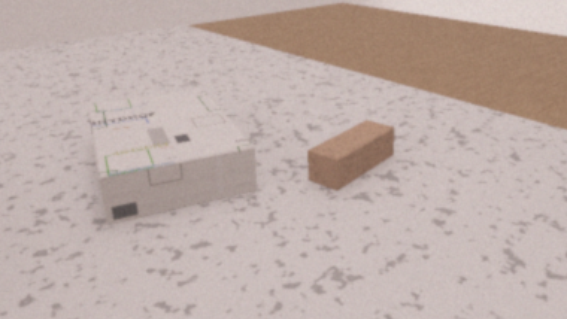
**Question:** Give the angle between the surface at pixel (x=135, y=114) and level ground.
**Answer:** 0 degrees.

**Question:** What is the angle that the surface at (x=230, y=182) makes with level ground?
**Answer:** 90 degrees.

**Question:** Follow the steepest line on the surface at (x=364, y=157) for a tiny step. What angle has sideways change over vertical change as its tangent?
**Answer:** 0 degrees.

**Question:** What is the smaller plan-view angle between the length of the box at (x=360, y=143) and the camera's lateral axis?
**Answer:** 47 degrees.

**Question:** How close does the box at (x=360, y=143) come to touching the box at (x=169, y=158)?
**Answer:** 2.5 cm.

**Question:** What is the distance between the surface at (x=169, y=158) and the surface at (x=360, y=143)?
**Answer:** 8.9 cm.

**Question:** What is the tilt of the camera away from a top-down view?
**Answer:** 65 degrees.

